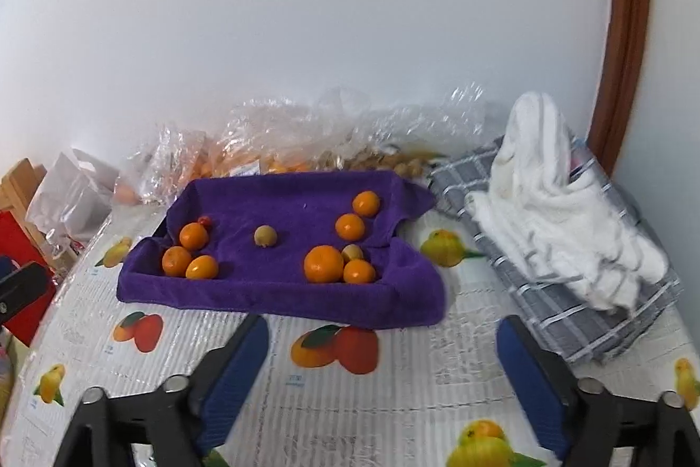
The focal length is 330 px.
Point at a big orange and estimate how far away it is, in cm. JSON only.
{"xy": [322, 263], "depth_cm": 32.4}
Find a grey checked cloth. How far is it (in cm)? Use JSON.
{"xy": [571, 329], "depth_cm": 25.4}
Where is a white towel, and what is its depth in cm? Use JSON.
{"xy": [559, 229], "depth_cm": 29.3}
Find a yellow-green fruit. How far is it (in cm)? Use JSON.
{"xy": [477, 465], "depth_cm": 19.5}
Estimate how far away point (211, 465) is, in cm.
19.2
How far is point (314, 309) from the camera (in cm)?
30.6
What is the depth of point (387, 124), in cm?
42.4
